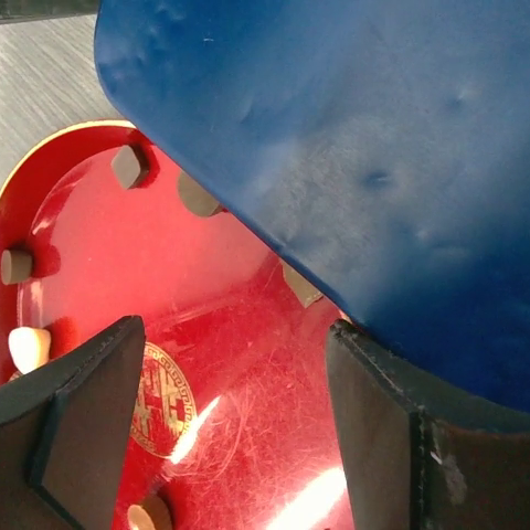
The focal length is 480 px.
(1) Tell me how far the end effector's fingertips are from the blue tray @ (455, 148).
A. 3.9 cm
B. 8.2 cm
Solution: B. 8.2 cm
